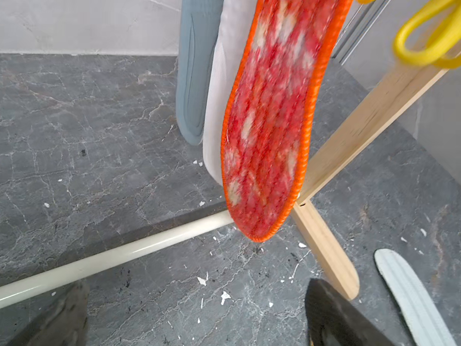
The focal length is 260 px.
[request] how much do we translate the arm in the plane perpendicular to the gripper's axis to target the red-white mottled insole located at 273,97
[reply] 4.7 cm to the right / 4.7 cm up
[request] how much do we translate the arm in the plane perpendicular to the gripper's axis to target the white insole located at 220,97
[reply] 1.7 cm to the right / 3.6 cm up
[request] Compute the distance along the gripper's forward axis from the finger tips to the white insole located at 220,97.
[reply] 14.1 cm
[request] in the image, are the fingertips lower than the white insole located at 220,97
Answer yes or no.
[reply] yes
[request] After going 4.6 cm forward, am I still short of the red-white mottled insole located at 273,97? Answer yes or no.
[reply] yes
